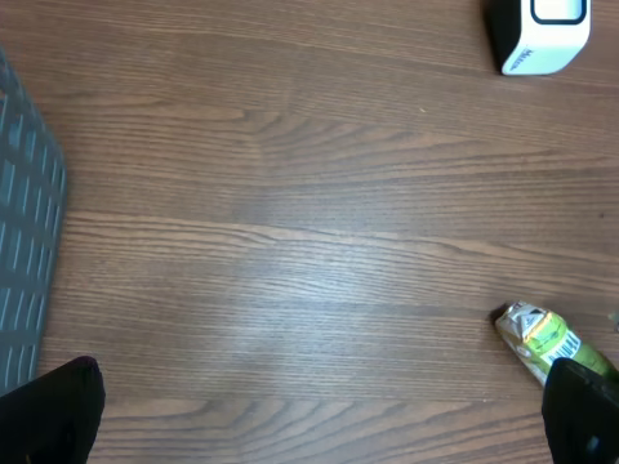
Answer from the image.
<question>In image terms, is the packet at (543, 342) left of the end effector? Reply YES or NO.</question>
<answer>NO.</answer>
<question>How much further along its pointing direction must the tool tip go to reach the level of the packet at (543, 342)? A rough figure will do. Reply in plain English.</question>
<answer>The packet at (543, 342) is 0.22 m ahead.</answer>
